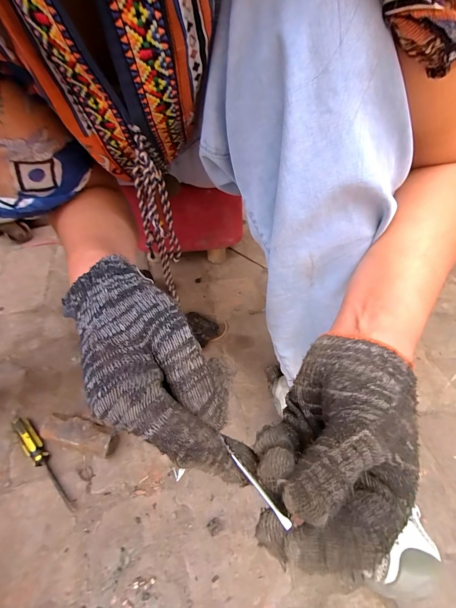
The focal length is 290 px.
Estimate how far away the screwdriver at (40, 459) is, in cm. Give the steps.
Edges: (22, 416), (70, 511)
True span across the view ≈ 14.9 cm
Apparent span = √((70 − 22)² + (511 − 416)²) = 106 px
Distance = focal length × true span ÷ apparent span = 290 × 14.9 ÷ 106 = 40.8 cm
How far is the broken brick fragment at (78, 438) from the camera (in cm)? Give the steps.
Edges: (45, 420), (116, 447)
True span across the view ≈ 11.1 cm
Apparent span = √((116 − 45)² + (447 − 420)²) = 76 px
Distance = focal length × true span ÷ apparent span = 290 × 11.1 ÷ 76 = 42.4 cm
